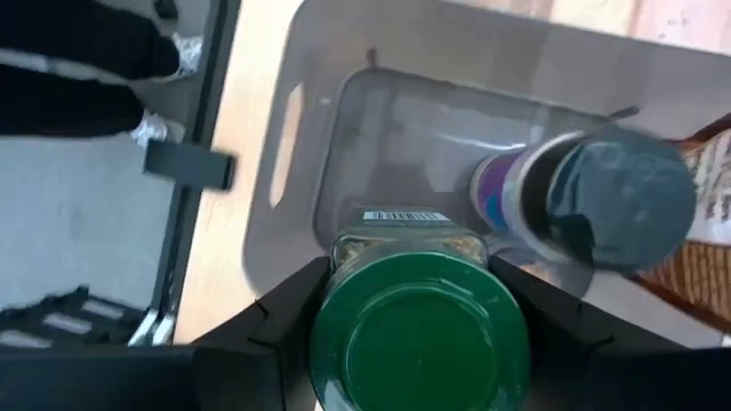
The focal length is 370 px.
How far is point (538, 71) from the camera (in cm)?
21.5
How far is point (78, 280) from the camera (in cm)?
113.4
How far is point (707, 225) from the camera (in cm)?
12.2
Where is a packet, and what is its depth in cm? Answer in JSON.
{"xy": [707, 228], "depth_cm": 12.3}
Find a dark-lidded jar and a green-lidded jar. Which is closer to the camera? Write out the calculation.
Dark-lidded jar: pixel (594, 200), depth ≈ 10.7 cm
Green-lidded jar: pixel (417, 331), depth ≈ 6.8 cm
Comparison: 6.8 < 10.7
Closer: green-lidded jar
